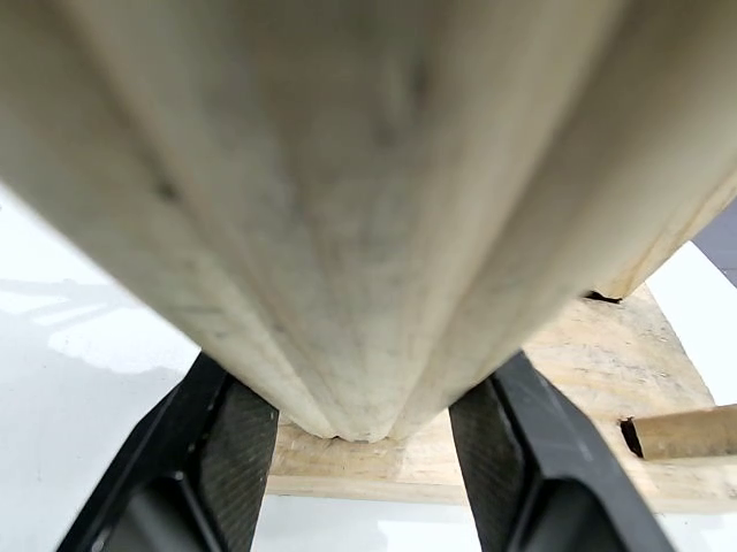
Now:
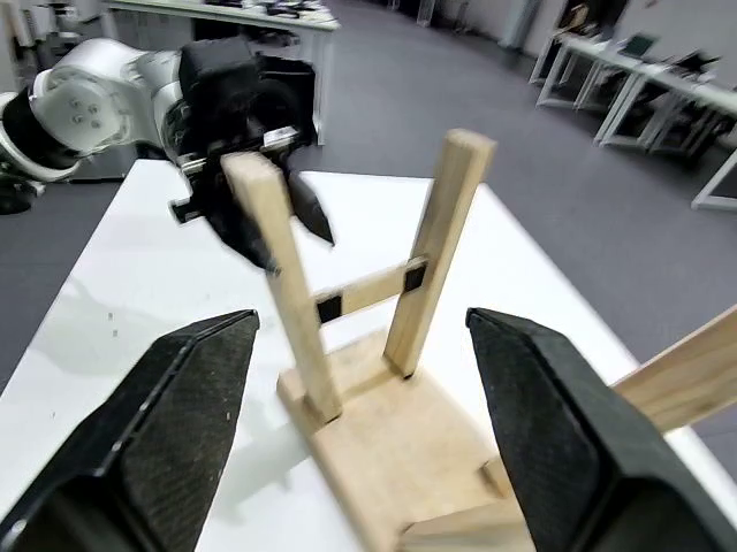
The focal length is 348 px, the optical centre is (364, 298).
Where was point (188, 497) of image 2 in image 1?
on the gripper
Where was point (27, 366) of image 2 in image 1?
out of view
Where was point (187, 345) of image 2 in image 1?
on the gripper
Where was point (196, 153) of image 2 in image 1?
out of view
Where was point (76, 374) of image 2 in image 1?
out of view
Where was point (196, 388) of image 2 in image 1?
on the gripper
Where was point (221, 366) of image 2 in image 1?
on the gripper
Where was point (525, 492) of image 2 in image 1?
on the gripper
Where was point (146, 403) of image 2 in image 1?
on the gripper
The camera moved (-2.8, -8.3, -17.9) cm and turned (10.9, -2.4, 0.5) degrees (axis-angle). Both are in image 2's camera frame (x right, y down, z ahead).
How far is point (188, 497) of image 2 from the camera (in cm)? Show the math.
Match in image 1: it moves with the camera, so can't triangulate
Depth by eye ≈ 6.6 cm
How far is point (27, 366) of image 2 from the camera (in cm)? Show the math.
Match in image 1: out of view, so can't triangulate
Depth by eye ≈ 32.2 cm
